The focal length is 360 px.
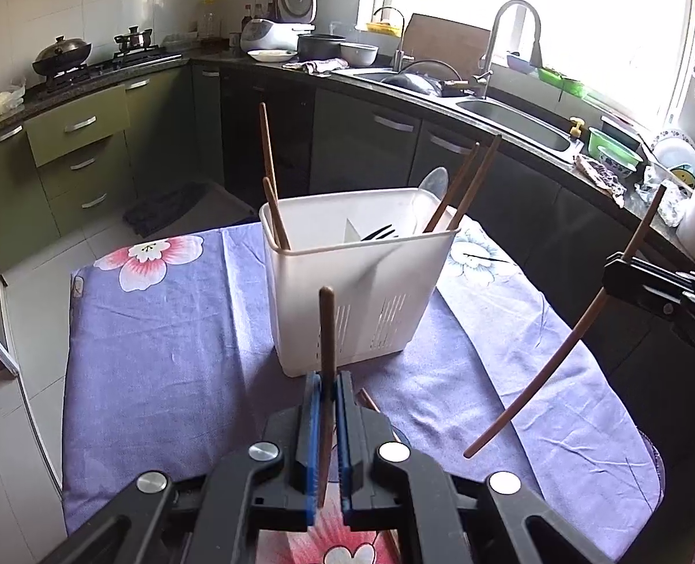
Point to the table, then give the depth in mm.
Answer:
(156,357), 315 mm

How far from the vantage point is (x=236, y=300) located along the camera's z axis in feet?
1.257

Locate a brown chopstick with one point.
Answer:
(327,334)

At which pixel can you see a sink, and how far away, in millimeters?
[508, 115], 1052 millimeters

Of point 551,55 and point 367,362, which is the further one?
point 551,55

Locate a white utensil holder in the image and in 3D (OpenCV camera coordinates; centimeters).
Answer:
(358, 288), at (0.8, 0.5, 25.8)

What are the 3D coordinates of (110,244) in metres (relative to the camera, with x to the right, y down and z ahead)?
(-1.173, -0.200, 1.475)

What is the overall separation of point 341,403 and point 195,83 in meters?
1.847

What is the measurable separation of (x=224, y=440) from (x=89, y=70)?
189.0 cm

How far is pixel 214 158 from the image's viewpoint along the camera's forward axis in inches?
66.19

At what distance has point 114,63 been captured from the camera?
1.278 metres

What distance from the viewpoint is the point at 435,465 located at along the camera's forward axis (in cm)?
7.2

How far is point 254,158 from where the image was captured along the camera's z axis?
1457 mm

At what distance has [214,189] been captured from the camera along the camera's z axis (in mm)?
1862

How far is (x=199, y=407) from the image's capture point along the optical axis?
0.938 ft

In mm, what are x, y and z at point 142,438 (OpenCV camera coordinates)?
(-179, 137, 252)

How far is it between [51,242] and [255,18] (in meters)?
1.615

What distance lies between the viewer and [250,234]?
472 millimetres

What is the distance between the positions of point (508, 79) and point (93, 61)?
2.096m

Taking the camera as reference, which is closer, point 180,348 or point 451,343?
point 180,348

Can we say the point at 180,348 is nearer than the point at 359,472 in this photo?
No
